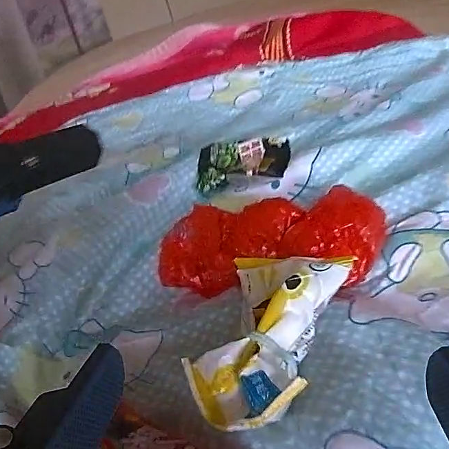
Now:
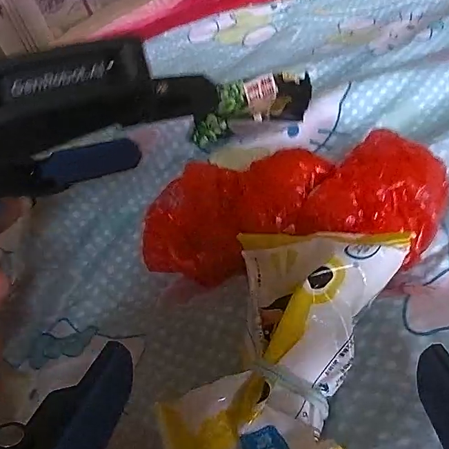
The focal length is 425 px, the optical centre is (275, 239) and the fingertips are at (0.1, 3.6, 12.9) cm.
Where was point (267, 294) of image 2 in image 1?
[255, 298]
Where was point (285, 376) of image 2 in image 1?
[270, 343]
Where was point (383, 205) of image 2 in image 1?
[337, 239]
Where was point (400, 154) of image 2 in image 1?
[350, 204]
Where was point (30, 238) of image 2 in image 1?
[67, 255]
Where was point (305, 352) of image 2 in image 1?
[283, 329]
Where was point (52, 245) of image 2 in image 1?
[87, 261]
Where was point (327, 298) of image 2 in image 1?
[297, 296]
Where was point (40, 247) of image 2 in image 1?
[77, 262]
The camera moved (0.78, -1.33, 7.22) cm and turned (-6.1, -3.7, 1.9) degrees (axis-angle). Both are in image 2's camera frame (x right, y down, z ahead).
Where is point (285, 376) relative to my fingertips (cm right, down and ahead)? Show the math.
Same point in image 1: (270, 343)
Lens distortion: small
Corrected for the turn = (270, 343) rotated by (6.1, 3.7, -1.9) degrees = (300, 296)
Shift in y = 296 − 376 = -80 px
Pixels from centre = 296 − 239 = 57 px
Depth = (focal length × move down − pixels from centre × move ahead) / shift = (425 × (-1.33) − 57 × 7.22) / (-80) = (-565.25 − 411.54) / (-80) = -976.79 / (-80) = 12.2 cm
Right of the camera ≈ 0.3 cm
Down from the camera ≈ 4.1 cm
Offset = (right, down, depth) − fingertips = (0.3, 4.1, 12.2) − (0.1, 3.6, 12.9) = (0.2, 0.5, -0.7) cm
Is that point where the fingertips would close? yes
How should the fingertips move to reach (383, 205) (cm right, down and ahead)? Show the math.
Same point in image 1: (337, 239)
Lens distortion: too large to triangulate
Estimated depth ≈ 16.1 cm
Right of the camera = (x − centre x) × depth / focal length = (383 − 275) × 16.1 / 425 = 4.1 cm
Down from the camera = (y − centre y) × depth / focal length = (205 − 239) × 16.1 / 425 = -1.3 cm
Offset = (right, down, depth) − fingertips = (4.1, -1.3, 16.1) − (0.1, 3.6, 12.9) = (4.0, -4.9, 3.2) cm
Is that point where the fingertips would close? no
